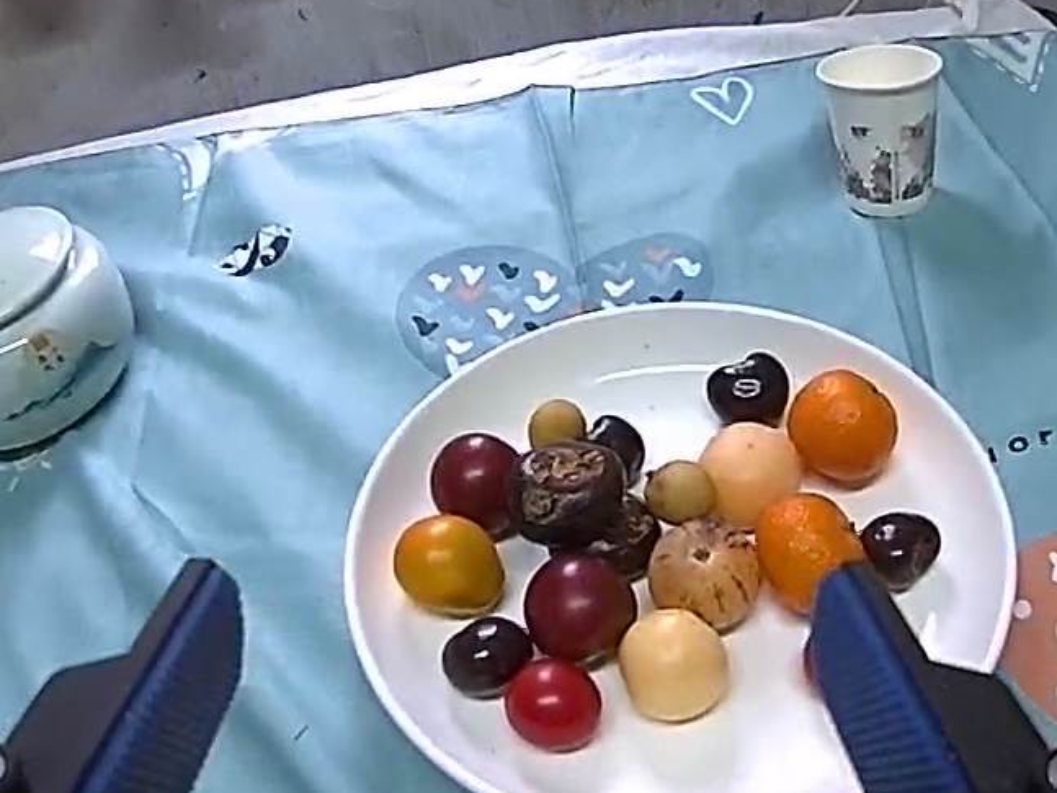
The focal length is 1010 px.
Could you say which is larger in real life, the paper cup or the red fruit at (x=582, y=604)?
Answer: the paper cup
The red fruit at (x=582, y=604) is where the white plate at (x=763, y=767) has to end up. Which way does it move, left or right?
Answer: left
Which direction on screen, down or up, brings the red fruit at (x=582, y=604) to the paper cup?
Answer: up
